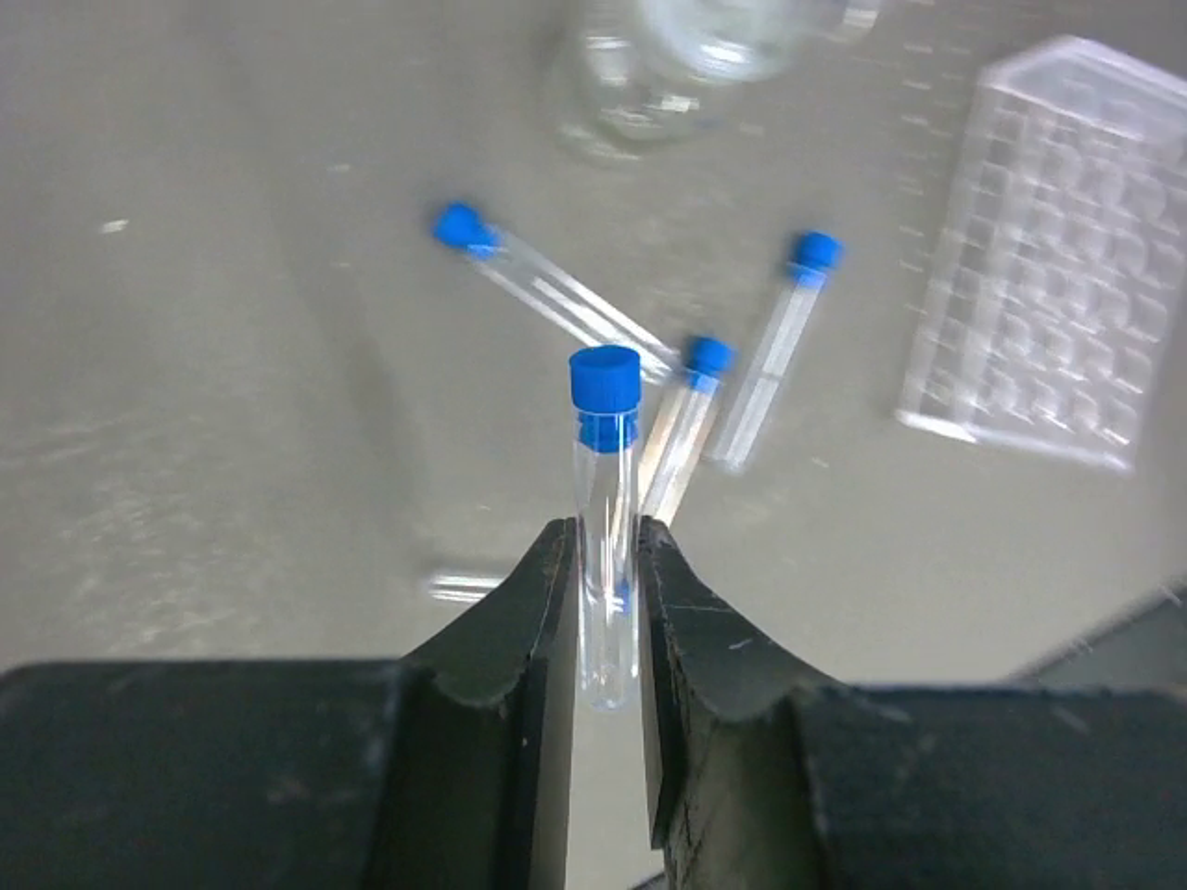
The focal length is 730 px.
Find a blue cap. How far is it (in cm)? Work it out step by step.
Location: (459, 227)
Opposite edges: (443, 211), (489, 257)
Span in the image = √((489 - 443)² + (257 - 211)²) = 65 px
Actual span ≈ 1.9 cm
Distance from the camera = focal length · actual span / span in the image = 730 · 1.9 / 65 = 21.3 cm
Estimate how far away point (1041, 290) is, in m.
0.282
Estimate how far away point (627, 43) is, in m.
0.228
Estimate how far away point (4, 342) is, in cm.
19.9
